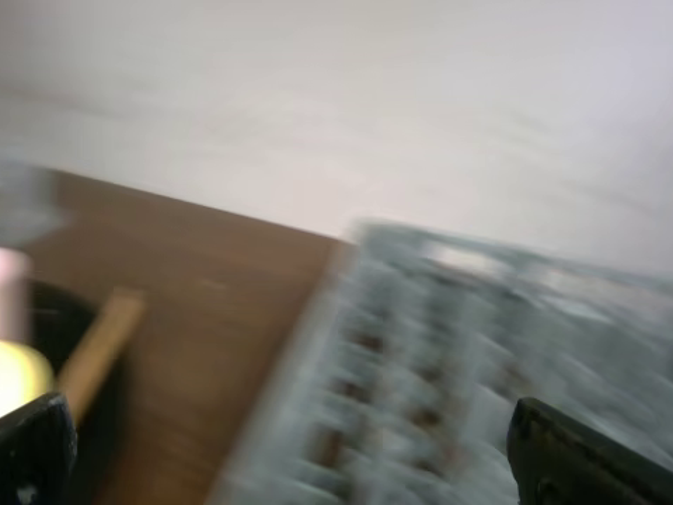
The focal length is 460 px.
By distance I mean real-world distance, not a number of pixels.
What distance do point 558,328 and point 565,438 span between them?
396 mm

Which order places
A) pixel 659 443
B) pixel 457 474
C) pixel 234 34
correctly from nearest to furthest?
pixel 457 474, pixel 659 443, pixel 234 34

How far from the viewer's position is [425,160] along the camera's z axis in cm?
59.7

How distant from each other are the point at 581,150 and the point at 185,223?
511 millimetres

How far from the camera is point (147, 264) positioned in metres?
0.522

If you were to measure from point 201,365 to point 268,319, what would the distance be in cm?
9.6

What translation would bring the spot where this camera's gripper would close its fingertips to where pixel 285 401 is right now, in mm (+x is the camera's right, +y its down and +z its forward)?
(-15, 38, 126)

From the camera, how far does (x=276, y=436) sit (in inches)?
8.07

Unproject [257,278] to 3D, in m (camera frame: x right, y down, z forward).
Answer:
(-0.095, 0.031, 0.533)

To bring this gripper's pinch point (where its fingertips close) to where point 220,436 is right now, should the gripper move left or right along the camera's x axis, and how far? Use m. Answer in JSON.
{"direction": "left", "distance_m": 0.073}

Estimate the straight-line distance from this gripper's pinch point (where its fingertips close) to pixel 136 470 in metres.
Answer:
0.247

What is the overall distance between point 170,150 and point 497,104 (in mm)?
477

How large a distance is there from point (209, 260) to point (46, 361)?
23.5 centimetres

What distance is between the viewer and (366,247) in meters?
0.415

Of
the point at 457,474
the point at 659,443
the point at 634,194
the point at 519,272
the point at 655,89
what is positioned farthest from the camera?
the point at 634,194

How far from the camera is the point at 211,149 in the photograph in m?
0.681

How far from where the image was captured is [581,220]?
0.572 m

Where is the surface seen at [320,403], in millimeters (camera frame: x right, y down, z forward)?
(-11, 95, 287)

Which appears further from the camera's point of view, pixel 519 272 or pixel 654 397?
pixel 519 272

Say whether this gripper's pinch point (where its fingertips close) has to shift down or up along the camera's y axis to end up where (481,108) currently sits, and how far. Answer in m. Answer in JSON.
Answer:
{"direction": "up", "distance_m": 0.205}

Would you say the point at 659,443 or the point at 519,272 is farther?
the point at 519,272

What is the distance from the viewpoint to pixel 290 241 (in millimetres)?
638

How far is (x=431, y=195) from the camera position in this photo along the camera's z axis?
611 mm

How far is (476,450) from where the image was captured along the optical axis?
32.0 centimetres

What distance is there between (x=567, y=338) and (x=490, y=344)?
66mm

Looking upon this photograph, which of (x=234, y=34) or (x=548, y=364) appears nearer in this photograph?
(x=548, y=364)

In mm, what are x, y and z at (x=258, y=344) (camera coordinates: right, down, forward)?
(-73, 86, 421)
